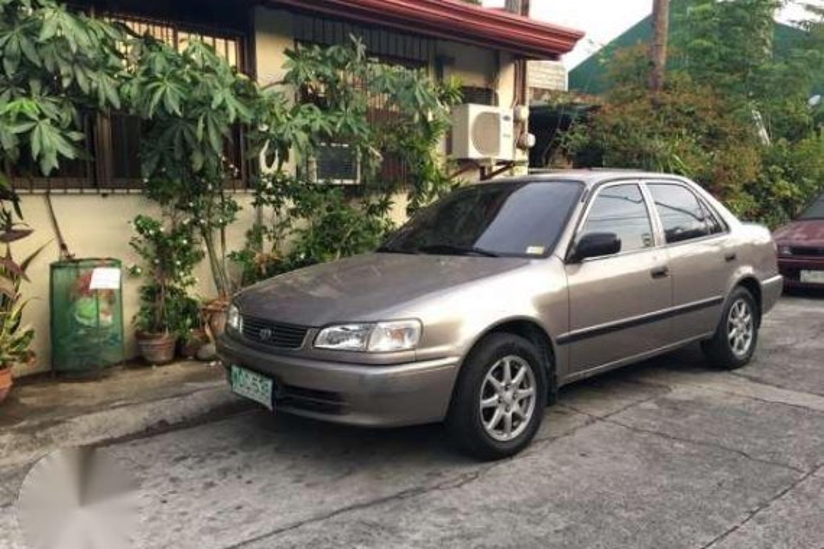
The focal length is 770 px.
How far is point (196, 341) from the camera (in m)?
6.16
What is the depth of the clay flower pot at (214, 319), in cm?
621.5
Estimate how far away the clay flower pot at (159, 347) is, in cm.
595.7
